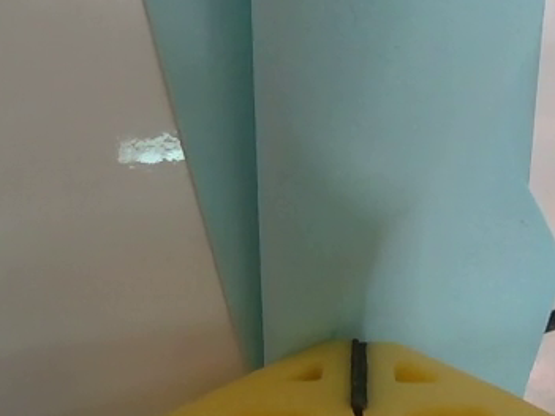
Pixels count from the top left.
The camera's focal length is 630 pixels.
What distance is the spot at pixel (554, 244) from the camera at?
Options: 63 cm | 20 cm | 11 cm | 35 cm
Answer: 11 cm
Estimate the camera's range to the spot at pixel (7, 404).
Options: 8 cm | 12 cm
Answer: 8 cm
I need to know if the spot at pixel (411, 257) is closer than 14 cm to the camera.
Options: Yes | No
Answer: Yes
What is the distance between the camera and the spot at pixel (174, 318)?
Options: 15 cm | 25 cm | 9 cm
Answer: 9 cm
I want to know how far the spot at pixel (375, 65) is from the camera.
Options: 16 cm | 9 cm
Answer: 9 cm
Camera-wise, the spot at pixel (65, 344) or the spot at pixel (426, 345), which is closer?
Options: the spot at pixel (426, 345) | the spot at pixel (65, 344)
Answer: the spot at pixel (65, 344)
